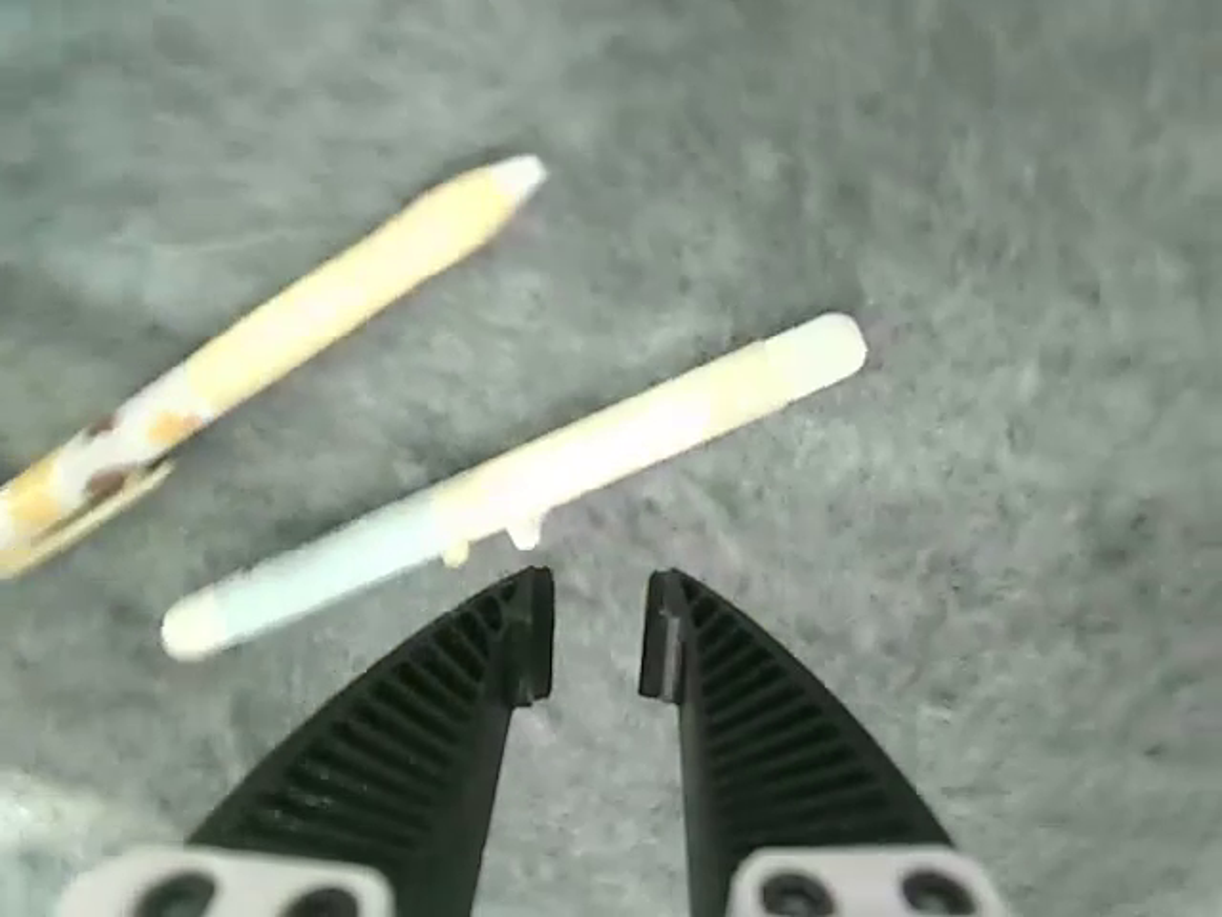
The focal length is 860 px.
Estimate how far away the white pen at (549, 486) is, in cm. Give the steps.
Physical size ≈ 14.5 cm
Edges: (172, 655), (866, 345)
Size in the image = √((866 - 172)² + (655 - 345)²) = 760 px
Depth = focal length · physical size / size in the image = 860 · 14.5 / 760 = 16.4 cm
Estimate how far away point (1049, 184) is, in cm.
14.1
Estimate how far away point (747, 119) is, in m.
0.137
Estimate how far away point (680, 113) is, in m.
0.137
